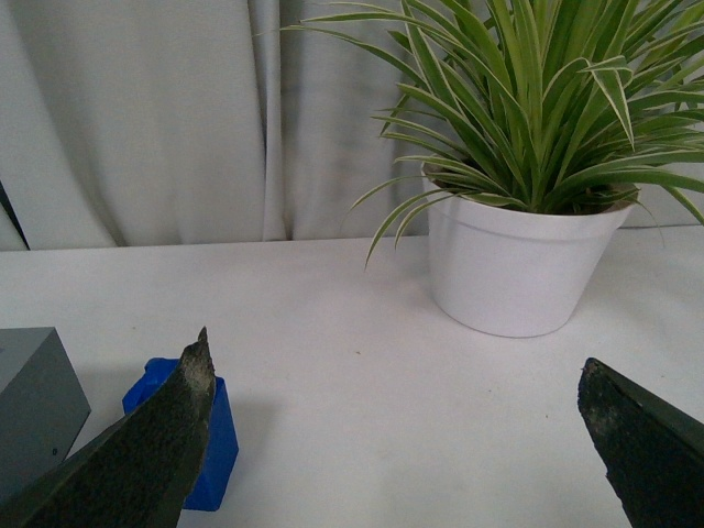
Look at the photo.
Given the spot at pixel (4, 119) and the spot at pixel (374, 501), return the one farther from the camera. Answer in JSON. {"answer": "spot at pixel (4, 119)"}
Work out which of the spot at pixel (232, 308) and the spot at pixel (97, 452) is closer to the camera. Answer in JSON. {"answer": "spot at pixel (97, 452)"}
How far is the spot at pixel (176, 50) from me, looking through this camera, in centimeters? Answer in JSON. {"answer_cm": 42.9}
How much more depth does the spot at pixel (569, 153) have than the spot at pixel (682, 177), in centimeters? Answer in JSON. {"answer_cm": 7.6}
